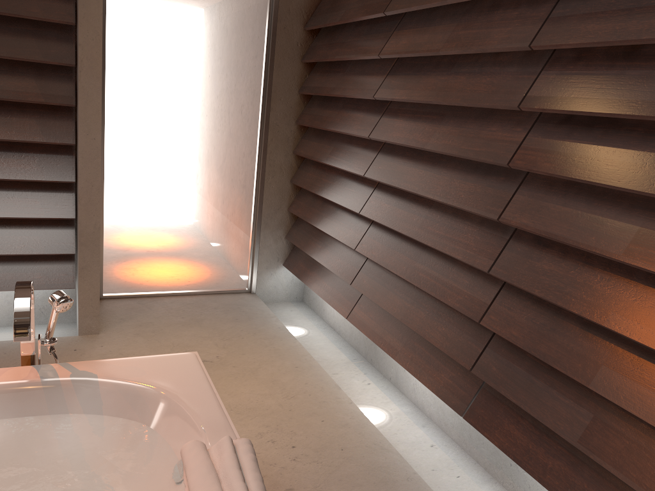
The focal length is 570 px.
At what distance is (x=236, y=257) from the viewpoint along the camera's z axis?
3729 millimetres

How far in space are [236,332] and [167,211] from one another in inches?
35.1

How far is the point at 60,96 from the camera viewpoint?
9.05ft

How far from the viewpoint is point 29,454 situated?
1.32 meters

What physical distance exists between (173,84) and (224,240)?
1.00 m

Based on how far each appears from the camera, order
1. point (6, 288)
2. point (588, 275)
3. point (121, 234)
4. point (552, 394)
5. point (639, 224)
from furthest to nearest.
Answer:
point (121, 234), point (6, 288), point (552, 394), point (588, 275), point (639, 224)

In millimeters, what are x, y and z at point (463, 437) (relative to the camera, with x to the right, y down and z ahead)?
(575, 813, 2400)

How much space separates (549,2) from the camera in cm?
184

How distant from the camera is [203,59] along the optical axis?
3.32m

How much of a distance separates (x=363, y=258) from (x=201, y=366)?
4.77ft

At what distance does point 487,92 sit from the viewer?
2.02 metres

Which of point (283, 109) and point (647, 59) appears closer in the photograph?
point (647, 59)

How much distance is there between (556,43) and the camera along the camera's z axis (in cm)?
171

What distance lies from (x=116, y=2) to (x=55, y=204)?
1.14 meters

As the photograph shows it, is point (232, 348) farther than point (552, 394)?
Yes

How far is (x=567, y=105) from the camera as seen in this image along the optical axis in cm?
168

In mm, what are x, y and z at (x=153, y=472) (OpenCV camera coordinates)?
(-400, 524, 1307)

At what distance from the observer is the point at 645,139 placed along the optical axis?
1.53 meters

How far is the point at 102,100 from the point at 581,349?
2719 mm

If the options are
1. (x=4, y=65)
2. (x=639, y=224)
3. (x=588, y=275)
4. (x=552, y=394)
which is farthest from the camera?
(x=4, y=65)

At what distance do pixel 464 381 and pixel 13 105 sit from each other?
2.44m

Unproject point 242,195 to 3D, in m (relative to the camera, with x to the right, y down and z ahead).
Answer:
(-0.54, -0.32, 3.63)

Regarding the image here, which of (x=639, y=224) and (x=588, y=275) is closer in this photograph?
(x=639, y=224)
